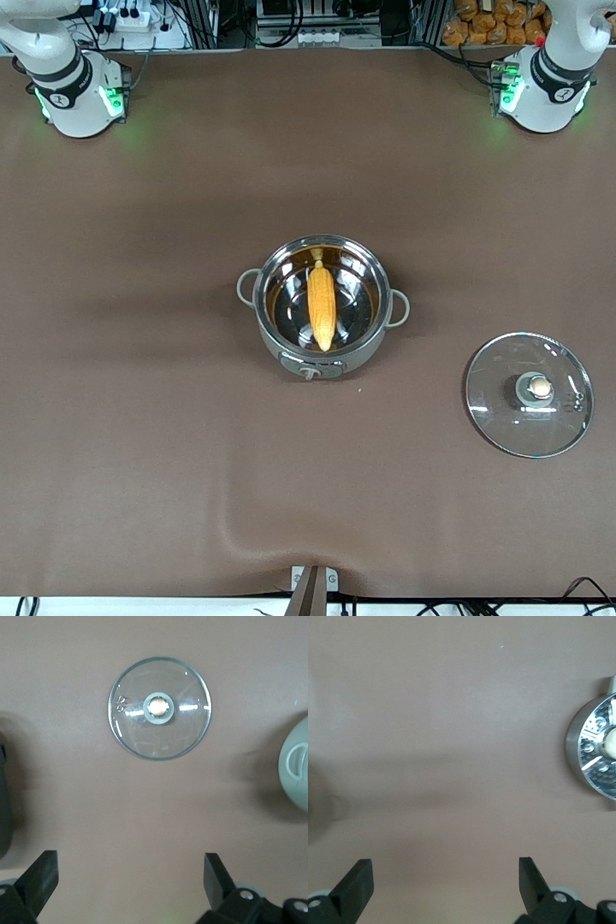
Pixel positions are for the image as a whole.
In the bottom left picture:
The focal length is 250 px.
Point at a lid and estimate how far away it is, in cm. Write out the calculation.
Pixel: (186, 735)
Opposite edges: (108, 708), (211, 708)
Size in the image = 211 − 108 = 103 px
Physical size ≈ 24.5 cm
Distance from the camera = focal length × physical size / size in the image = 250 × 24.5 / 103 = 59.5 cm
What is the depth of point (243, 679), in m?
0.573
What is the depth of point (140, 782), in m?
0.616
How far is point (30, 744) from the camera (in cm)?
61.6
